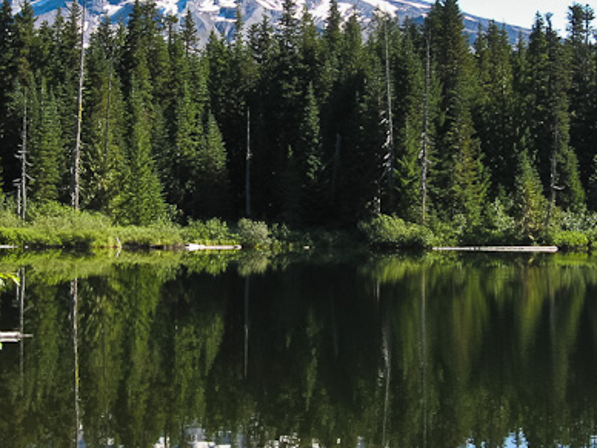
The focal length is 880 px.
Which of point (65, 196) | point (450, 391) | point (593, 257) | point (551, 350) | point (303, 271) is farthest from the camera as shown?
point (65, 196)

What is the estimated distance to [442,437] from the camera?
15.7 metres

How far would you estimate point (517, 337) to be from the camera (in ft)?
81.5

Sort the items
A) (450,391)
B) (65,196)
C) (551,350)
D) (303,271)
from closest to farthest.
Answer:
(450,391), (551,350), (303,271), (65,196)

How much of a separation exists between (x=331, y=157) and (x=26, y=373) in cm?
5168

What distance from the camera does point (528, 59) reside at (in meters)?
74.9

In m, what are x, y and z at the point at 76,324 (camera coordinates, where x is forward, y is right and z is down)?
(26.29, -6.62, 2.96)

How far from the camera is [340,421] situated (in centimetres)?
1668

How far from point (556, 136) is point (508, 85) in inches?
327

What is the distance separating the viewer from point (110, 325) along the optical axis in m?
26.3

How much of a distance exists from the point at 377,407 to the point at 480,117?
55.8 m

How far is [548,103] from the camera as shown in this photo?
220 ft

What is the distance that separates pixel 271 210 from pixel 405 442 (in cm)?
5615

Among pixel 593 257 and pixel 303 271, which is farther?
pixel 593 257

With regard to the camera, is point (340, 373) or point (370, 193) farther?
point (370, 193)

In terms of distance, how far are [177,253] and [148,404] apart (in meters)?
39.3

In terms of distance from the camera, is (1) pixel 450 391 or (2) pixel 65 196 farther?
(2) pixel 65 196

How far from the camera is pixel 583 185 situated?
69717 millimetres

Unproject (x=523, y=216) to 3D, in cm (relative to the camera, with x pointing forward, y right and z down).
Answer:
(5962, 1507, -55)

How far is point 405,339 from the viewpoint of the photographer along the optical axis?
2479 cm

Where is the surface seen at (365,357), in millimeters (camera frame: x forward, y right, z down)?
(22449, 1671, 3345)

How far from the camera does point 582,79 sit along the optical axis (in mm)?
74087

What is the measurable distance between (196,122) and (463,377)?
5521cm
